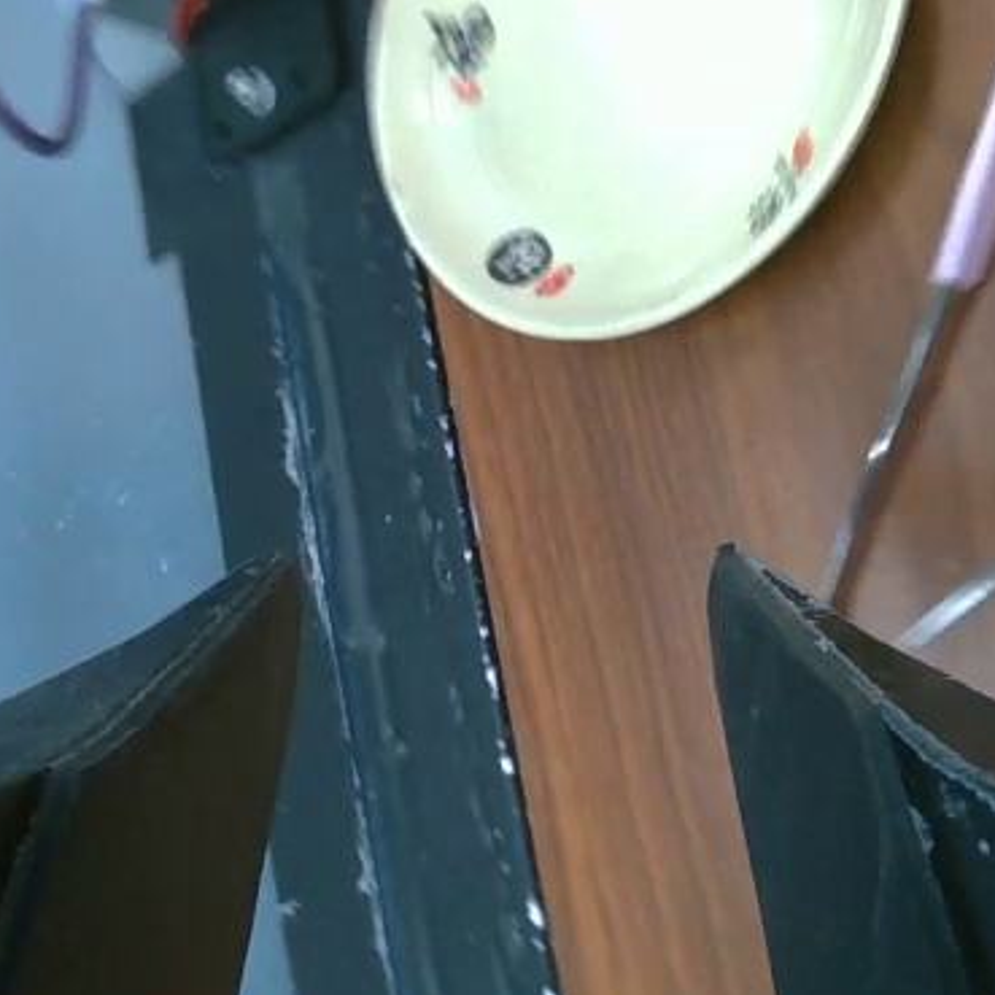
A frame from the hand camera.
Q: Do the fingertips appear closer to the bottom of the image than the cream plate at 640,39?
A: Yes.
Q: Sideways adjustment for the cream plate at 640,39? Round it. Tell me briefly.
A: 3 centimeters right, roughly.
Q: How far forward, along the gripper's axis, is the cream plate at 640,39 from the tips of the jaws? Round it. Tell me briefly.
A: About 16 centimeters, forward only.
